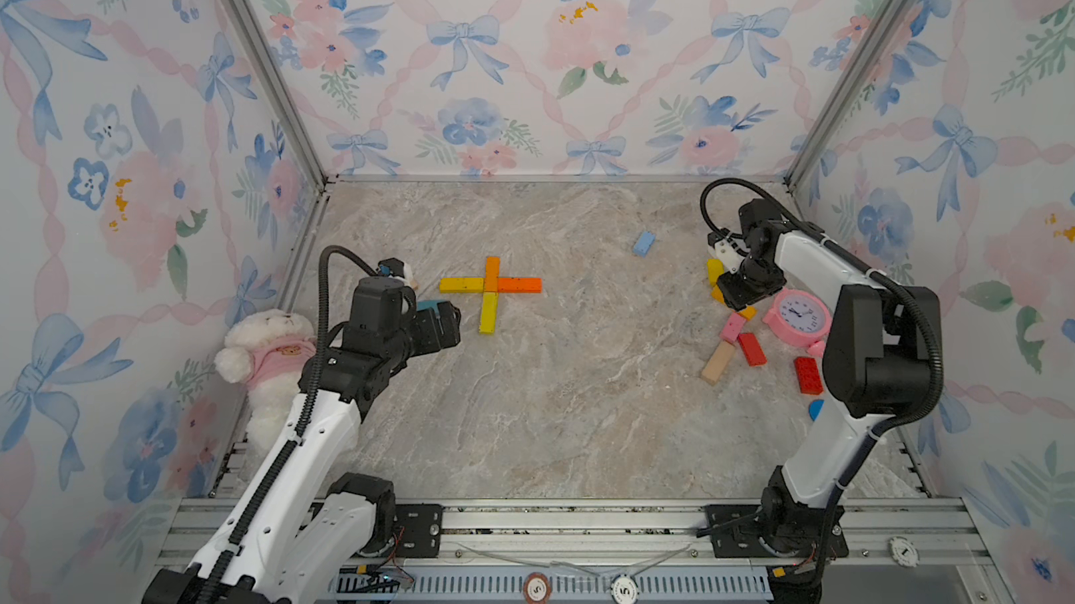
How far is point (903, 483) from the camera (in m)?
0.81
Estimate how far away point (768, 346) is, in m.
0.96
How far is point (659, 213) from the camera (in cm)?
116.6
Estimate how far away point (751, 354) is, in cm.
93.4
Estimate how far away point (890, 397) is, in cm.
51.4
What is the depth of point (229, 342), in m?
0.86
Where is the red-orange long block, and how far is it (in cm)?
(505, 284), 102.2 cm
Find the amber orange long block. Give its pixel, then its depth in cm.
(494, 272), 104.8 cm
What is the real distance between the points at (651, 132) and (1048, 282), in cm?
71.3
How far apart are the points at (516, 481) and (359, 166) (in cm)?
82.0
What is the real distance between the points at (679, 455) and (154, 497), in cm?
80.3
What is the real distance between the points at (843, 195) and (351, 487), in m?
1.10
